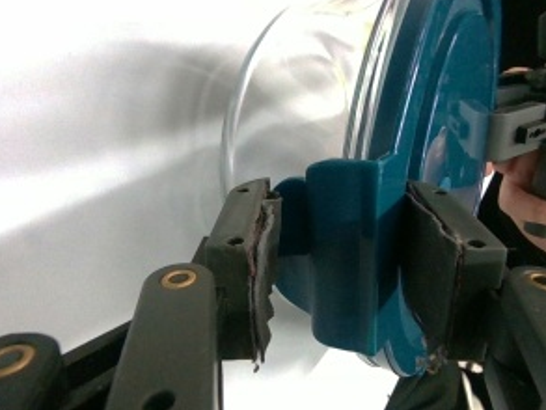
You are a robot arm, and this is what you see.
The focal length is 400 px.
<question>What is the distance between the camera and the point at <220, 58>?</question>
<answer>roughly 8.2in</answer>
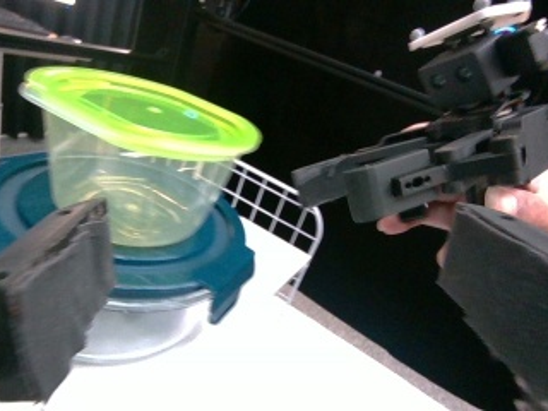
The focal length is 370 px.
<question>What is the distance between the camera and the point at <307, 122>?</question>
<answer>roughly 47.5in</answer>
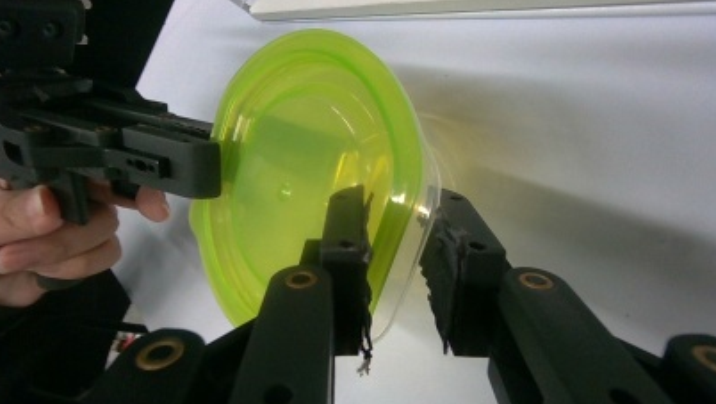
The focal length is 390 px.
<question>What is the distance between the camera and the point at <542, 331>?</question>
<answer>roughly 2.2in</answer>
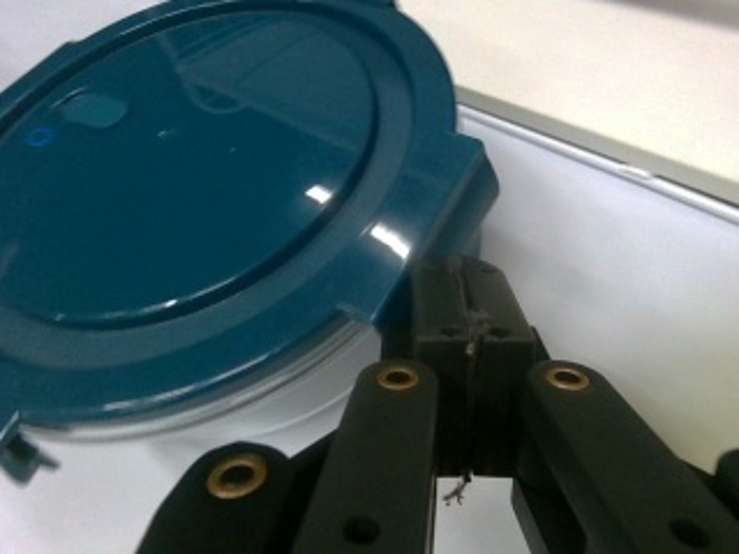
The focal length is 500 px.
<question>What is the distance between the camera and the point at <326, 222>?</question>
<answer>roughly 4.0in</answer>
